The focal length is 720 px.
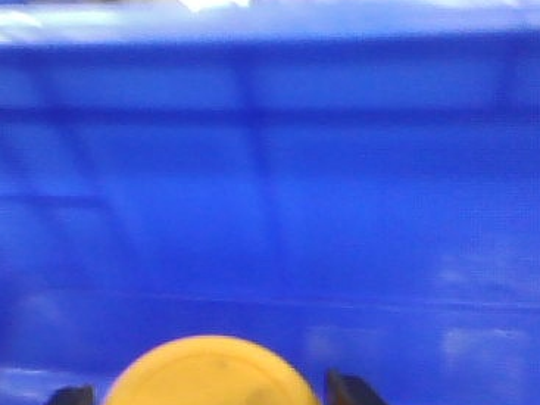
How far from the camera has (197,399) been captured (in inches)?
3.91

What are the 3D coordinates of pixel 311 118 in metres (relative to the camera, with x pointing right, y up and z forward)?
(0.011, 0.024, 0.206)

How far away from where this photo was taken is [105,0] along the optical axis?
0.461 metres

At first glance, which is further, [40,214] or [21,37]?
[40,214]

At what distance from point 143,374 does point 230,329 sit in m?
0.205

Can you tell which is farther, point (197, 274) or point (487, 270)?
point (197, 274)

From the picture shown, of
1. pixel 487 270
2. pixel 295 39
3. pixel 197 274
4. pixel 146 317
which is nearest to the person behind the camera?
pixel 295 39

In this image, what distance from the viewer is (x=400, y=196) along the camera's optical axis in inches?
9.07

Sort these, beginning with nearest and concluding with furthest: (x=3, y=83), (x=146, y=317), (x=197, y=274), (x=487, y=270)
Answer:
(x=3, y=83) < (x=487, y=270) < (x=197, y=274) < (x=146, y=317)

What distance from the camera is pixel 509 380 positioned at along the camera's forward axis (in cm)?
28.1

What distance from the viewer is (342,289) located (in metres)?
0.282

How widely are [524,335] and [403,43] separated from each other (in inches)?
6.08

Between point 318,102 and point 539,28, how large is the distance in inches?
2.19

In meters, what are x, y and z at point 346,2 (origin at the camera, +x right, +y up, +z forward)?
(0.020, 0.052, 0.196)

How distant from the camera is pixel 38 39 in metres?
0.200

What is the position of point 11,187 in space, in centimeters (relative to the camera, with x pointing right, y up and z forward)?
(-9.2, 0.5, 25.1)

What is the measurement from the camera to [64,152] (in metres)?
0.231

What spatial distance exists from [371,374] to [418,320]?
0.029 m

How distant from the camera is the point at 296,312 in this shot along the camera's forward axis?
30.1 cm

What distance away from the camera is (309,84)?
0.643ft

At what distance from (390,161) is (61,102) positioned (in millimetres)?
99

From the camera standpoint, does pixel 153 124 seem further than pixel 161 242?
No

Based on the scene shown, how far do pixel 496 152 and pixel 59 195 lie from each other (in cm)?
14.4
